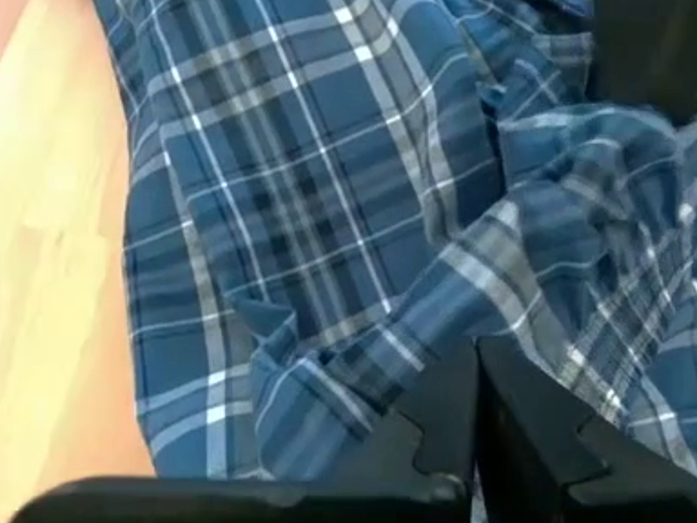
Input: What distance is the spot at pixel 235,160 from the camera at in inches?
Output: 8.3 in
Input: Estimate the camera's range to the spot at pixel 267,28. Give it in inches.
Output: 8.4 in
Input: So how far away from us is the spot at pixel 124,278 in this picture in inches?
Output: 9.1 in
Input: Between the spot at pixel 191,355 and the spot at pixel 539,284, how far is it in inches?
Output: 5.0 in
